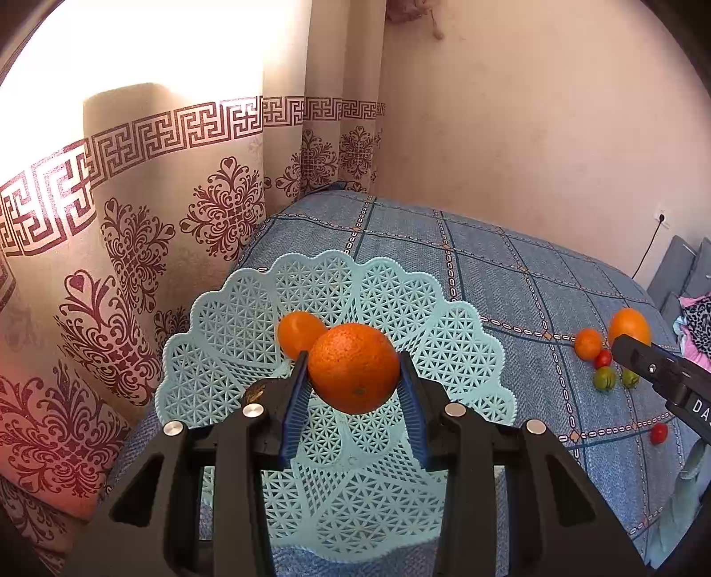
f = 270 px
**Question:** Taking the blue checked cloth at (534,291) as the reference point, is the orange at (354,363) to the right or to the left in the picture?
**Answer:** Left

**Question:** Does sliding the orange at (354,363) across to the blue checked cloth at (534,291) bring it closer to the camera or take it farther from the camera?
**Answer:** Farther

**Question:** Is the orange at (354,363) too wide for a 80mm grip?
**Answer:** No

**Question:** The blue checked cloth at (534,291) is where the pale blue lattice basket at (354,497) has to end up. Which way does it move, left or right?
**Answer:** Right

